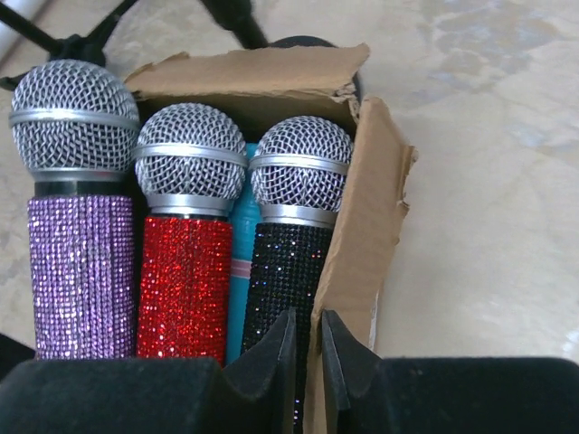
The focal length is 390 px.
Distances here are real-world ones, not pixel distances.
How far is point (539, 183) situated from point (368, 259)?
6.44 inches

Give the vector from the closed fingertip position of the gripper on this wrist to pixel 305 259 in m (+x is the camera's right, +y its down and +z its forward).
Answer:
(-0.001, -0.021, 0.011)

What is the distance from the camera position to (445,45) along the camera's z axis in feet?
0.945

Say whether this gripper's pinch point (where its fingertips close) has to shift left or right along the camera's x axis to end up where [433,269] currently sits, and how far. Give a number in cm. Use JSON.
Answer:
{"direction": "right", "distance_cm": 9.0}

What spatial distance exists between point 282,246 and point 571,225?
19.7 cm

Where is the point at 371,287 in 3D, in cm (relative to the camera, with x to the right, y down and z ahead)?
(3.5, 3.0, 16.4)

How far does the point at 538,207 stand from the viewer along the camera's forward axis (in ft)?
0.801

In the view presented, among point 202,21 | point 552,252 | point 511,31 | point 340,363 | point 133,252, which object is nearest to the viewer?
point 340,363

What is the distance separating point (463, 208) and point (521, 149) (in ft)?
0.181

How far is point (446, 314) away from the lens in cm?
25.1

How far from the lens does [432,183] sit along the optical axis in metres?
0.271

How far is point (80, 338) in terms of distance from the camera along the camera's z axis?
166 millimetres

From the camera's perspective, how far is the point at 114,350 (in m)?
0.170

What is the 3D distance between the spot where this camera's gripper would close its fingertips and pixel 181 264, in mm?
57

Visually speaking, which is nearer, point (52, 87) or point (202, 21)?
point (52, 87)

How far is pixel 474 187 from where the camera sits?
261 millimetres

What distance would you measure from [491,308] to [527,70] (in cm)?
16.8

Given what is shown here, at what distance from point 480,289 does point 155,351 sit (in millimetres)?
198

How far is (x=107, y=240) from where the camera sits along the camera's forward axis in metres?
0.172

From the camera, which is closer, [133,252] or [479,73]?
[133,252]

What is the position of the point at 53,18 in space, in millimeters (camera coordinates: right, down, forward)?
(-260, -220, 450)

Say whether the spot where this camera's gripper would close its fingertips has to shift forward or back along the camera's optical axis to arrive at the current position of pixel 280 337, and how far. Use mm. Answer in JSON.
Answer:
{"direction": "back", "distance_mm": 38}

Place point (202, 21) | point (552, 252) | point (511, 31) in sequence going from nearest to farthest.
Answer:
point (552, 252) < point (511, 31) < point (202, 21)

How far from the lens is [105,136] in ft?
0.548

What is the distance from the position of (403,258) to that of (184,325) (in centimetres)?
16.2

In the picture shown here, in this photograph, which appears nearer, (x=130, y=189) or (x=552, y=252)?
(x=130, y=189)

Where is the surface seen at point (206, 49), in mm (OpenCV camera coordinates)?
(-75, -154, 366)
